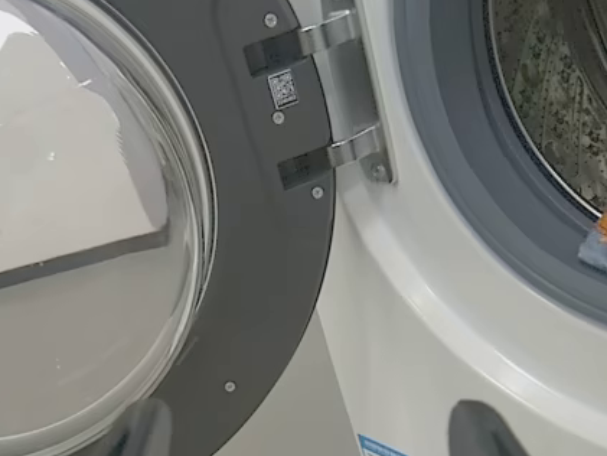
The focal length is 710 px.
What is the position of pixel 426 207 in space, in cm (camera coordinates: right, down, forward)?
(7.9, -1.2, 46.1)

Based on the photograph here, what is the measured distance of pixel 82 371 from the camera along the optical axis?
16.51 inches

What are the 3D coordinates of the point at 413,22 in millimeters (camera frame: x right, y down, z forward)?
(61, -113, 408)

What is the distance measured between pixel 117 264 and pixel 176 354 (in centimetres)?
7.6

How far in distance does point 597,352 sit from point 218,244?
0.773 feet

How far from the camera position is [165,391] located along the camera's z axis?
1.457ft

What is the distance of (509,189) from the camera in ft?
1.432

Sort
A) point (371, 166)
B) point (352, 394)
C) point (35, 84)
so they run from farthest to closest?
point (352, 394), point (371, 166), point (35, 84)

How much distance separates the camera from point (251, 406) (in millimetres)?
478

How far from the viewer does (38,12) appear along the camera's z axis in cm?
34.7

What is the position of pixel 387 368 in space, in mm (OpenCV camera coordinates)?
(65, 111, 543)

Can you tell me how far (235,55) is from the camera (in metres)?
0.410

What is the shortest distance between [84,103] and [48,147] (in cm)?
2.9

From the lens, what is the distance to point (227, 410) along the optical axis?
0.471m

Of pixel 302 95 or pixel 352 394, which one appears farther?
pixel 352 394

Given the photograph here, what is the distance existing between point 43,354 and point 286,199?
0.567 feet

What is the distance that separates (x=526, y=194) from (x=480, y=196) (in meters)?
0.035

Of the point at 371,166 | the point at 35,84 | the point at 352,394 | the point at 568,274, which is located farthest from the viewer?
the point at 352,394

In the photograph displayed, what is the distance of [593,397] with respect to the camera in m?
0.427

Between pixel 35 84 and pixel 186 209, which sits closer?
pixel 35 84

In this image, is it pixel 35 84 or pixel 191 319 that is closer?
pixel 35 84

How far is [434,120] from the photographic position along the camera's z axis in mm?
427
